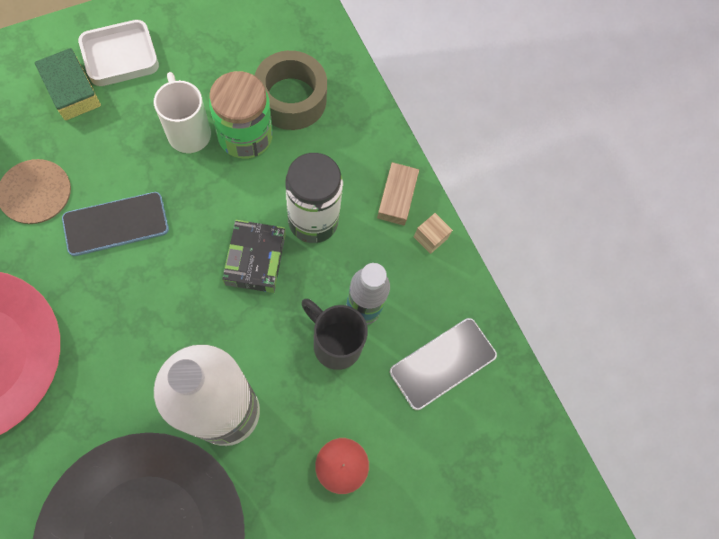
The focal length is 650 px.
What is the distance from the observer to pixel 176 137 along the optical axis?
941mm

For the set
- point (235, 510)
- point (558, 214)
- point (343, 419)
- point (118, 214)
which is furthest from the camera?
point (558, 214)

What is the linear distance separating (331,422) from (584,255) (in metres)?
1.018

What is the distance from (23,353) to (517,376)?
0.674 m

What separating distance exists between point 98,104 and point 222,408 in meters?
0.590

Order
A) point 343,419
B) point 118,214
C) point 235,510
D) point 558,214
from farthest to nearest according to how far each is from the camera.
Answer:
point 558,214
point 118,214
point 343,419
point 235,510

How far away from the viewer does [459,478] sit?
86.5 centimetres

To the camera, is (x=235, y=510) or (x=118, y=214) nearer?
(x=235, y=510)

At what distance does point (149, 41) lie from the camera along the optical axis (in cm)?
101.7

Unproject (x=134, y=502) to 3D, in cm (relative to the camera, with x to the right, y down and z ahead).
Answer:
(-28.5, 29.5, 82.2)

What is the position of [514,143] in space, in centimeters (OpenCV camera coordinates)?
(41.5, -33.8, 173.8)

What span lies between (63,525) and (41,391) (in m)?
0.170

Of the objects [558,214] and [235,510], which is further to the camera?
[558,214]

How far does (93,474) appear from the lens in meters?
0.819

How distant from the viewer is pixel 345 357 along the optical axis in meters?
0.810

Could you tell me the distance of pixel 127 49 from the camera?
40.41 inches

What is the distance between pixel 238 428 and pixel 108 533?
0.784 feet

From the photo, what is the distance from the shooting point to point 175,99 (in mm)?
951

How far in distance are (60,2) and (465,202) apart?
39.54 inches

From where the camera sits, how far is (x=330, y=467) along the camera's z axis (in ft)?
2.621

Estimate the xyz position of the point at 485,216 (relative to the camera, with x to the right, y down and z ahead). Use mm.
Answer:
(324, -135, 1664)

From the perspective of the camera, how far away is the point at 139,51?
102.7 cm
